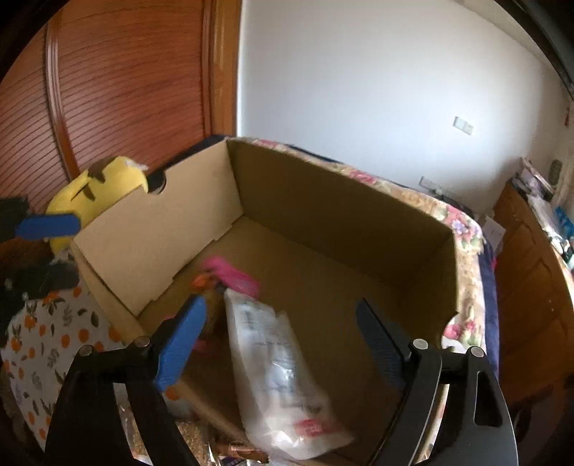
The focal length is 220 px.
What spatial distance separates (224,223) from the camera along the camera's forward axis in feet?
1.035

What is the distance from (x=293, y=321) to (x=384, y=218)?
15.1 cm

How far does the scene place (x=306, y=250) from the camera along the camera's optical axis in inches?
12.15

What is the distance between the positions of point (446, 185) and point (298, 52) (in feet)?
5.358

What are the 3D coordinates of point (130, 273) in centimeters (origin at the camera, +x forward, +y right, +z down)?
(19.5, -16.3, 3.9)

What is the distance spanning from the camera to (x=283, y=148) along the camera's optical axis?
3.647ft

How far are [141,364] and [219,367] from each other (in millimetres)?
155

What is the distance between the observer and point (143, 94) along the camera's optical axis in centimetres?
57.1

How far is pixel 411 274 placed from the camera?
0.239 metres

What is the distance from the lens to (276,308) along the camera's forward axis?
9.59 inches

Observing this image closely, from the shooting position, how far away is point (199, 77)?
2.490 ft

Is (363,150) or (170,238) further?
(363,150)

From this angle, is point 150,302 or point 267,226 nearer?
point 150,302

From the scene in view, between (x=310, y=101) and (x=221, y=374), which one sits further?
(x=310, y=101)

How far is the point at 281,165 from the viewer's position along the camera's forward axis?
0.255 metres

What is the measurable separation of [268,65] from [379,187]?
146.7 cm

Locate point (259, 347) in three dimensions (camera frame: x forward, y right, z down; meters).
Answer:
(0.145, -0.016, 0.080)
